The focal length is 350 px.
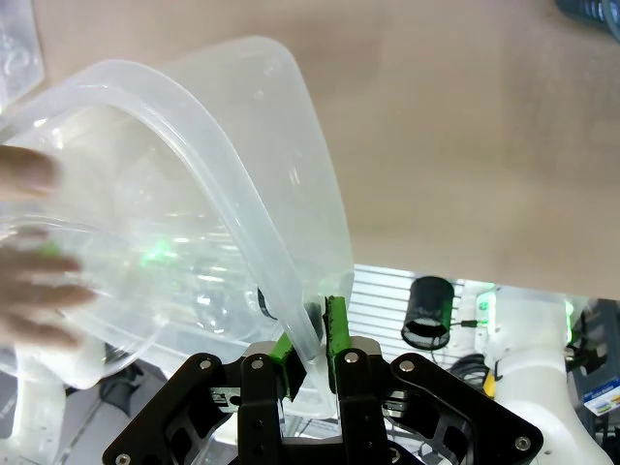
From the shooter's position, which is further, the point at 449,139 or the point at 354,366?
the point at 449,139

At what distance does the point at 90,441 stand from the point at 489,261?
3676 millimetres

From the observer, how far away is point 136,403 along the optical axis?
2.657 m

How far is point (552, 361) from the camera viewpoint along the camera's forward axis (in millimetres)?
365

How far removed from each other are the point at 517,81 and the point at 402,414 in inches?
10.49

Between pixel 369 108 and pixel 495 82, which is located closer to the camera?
pixel 495 82

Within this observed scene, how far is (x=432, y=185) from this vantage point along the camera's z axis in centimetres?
32.0

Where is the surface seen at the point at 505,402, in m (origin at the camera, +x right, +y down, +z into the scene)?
(0.250, 0.209, 0.369)

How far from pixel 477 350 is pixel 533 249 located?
29.4 centimetres

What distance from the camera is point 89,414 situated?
2654 millimetres

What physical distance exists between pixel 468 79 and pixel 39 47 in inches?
23.27

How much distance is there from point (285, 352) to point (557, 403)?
0.412 meters

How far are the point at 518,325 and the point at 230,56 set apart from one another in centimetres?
49.7

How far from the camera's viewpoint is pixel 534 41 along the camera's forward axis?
0.205 m

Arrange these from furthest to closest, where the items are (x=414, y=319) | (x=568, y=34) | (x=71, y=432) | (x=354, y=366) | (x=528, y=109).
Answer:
(x=71, y=432) → (x=414, y=319) → (x=528, y=109) → (x=568, y=34) → (x=354, y=366)

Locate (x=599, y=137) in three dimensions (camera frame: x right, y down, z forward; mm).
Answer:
(255, -91, 224)

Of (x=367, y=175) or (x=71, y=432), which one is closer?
(x=367, y=175)

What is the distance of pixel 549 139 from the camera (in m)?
0.248

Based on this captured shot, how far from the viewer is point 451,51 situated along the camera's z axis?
0.239 meters

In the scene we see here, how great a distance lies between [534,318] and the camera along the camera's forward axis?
1.404ft

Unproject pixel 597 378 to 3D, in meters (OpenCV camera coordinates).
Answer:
(1.240, 0.598, 1.063)

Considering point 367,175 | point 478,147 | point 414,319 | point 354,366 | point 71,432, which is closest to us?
point 354,366

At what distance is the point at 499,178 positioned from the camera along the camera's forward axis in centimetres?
29.0
